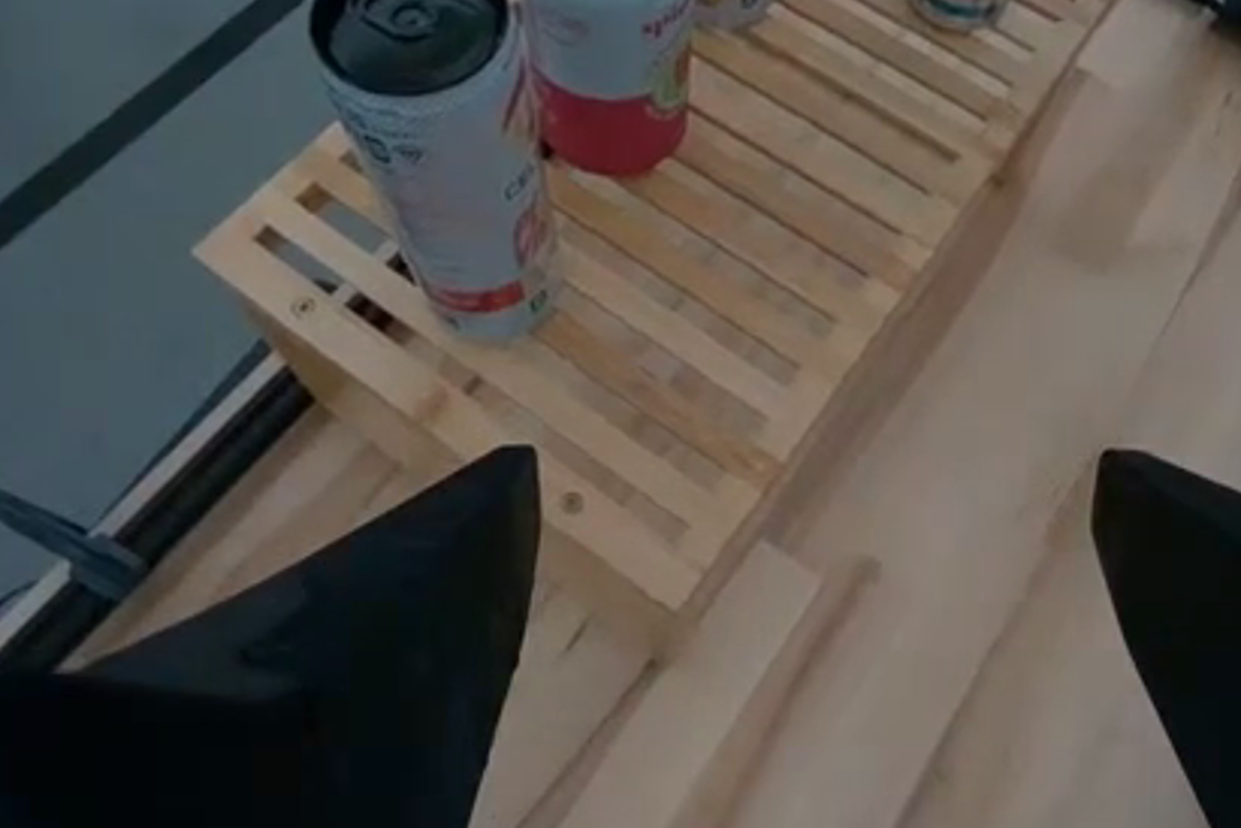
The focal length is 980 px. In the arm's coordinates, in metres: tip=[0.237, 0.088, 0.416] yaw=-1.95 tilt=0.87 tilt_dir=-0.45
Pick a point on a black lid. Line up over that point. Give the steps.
Black lid: at (412, 10)
Spot straight below the gripper: (694, 804)
Offset right in the image ≈ -0.096 m
Offset up in the image ≈ 0.177 m
Image right, in the arm's axes = (cos(yaw), sin(yaw)) = (cos(-1.95), sin(-1.95)) = (-0.370, -0.929)
Image up, in the arm's axes = (-sin(yaw), cos(yaw)) = (0.929, -0.370)
Move = offset right · image right + offset up · image up = -0.096 · (-0.370, -0.929) + 0.177 · (0.929, -0.370) = (0.200, 0.024) m
New position = tip + move = (0.237, 0.088) + (0.200, 0.024) = (0.437, 0.112) m
Distance to move = √(0.200² + 0.024²) = 0.201 m
Already lined up (within 0.02 m)? 0.201 ≥ 0.02, so no
